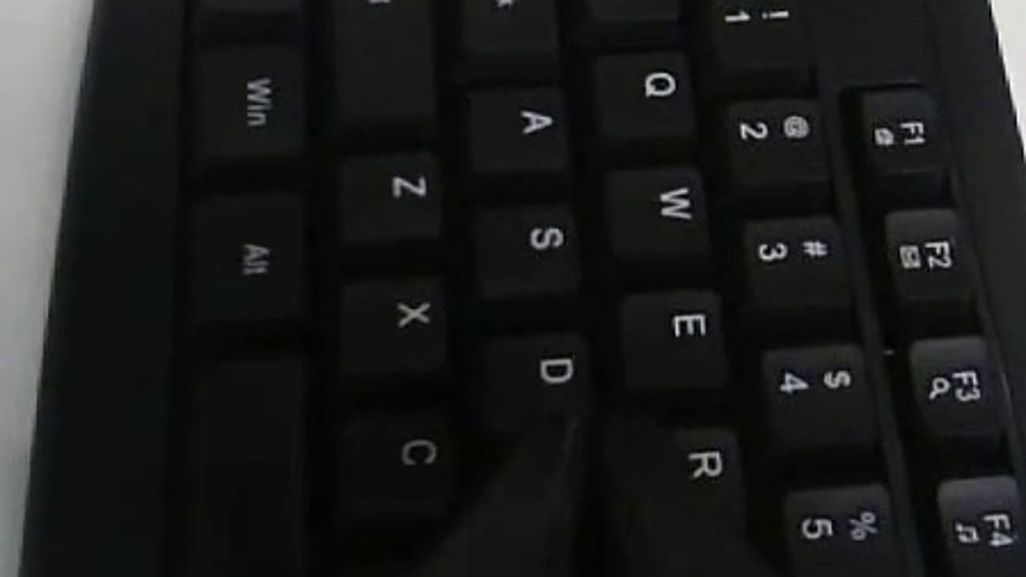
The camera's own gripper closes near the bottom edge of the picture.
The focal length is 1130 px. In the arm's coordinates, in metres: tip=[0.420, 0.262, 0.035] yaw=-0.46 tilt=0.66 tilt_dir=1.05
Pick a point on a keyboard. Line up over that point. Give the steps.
Keyboard: pixel (447, 166)
Going straight down, the gripper lands at: (571, 557)
Gap right in the picture ~ -0.019 m
Gap up in the picture ~ 0.054 m
Picture right, in the arm's axes = (cos(yaw), sin(yaw)) = (cos(-0.46), sin(-0.46)) = (0.896, -0.444)
Picture up, in the arm's axes = (-sin(yaw), cos(yaw)) = (0.444, 0.896)
Move = gap right * picture right + gap up * picture up = -0.019 * (0.896, -0.444) + 0.054 * (0.444, 0.896) = (0.007, 0.057) m
Target = tip + move = (0.420, 0.262) + (0.007, 0.057) = (0.427, 0.319) m
Distance to move = sqrt(0.007**2 + 0.057**2) = 0.057 m
Lined up to begin with (within 0.02 m)? 0.057 >= 0.02, so no
